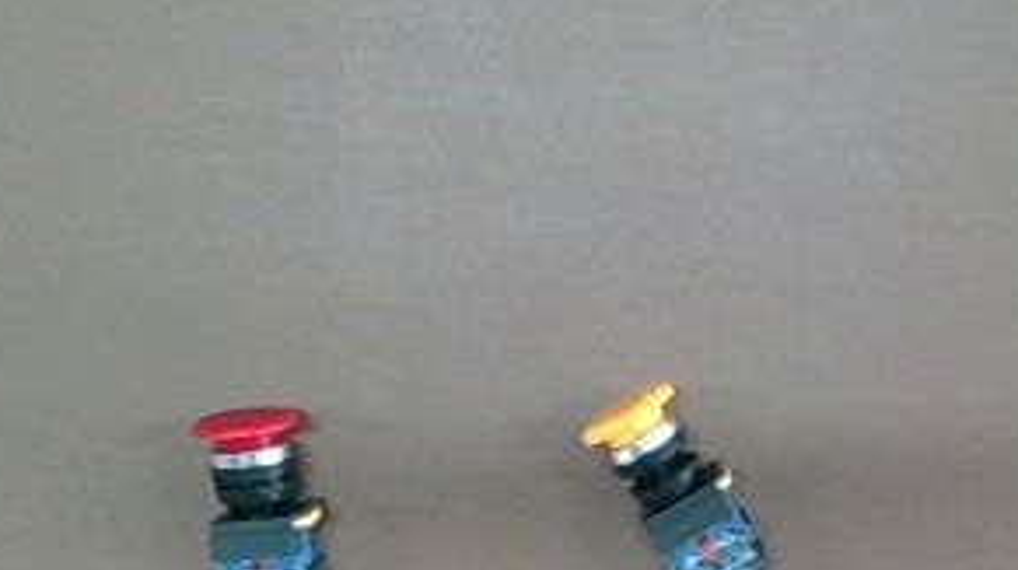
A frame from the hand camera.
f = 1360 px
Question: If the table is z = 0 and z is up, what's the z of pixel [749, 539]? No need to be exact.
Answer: 21 mm

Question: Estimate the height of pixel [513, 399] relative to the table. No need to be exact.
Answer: 0 mm

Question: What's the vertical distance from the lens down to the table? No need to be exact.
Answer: 519 mm

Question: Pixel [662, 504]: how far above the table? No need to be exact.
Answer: 18 mm

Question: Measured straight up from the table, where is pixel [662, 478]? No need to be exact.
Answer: 18 mm

